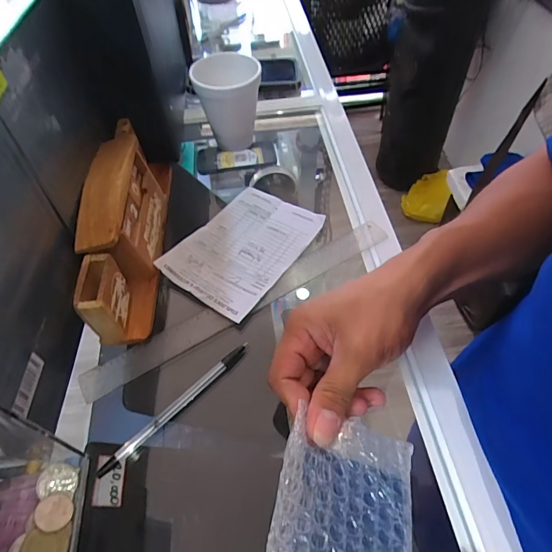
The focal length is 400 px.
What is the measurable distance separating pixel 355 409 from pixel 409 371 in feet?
0.240

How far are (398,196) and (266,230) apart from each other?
174.7cm

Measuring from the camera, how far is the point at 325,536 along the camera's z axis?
216 millimetres

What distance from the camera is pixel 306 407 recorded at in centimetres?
26.0

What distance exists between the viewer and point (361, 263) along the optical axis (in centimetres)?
38.6

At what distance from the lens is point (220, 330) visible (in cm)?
35.2

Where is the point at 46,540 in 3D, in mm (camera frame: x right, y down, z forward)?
(-143, 165, 250)

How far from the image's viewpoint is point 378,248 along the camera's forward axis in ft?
1.304

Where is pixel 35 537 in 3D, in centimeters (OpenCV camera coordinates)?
(-14.9, 16.2, 25.0)

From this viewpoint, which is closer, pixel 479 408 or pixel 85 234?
pixel 479 408

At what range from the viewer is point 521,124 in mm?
1285

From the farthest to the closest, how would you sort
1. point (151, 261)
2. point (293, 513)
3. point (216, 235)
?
point (216, 235), point (151, 261), point (293, 513)

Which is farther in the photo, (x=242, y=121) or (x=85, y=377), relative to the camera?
(x=242, y=121)

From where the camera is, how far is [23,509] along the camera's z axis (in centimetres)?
25.7

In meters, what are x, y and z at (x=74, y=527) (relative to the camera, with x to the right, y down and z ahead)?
(-0.132, 0.165, 0.264)

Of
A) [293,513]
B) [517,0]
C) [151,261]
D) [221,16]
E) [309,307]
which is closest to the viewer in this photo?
[293,513]

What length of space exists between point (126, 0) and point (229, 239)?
8.79 inches

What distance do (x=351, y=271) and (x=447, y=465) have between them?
17.7 cm

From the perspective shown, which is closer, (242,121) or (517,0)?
(242,121)

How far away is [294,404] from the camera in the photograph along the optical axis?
262 mm

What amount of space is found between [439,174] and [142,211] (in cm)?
180.6

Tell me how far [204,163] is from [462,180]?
109.7 cm

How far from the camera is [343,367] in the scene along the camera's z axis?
0.842ft
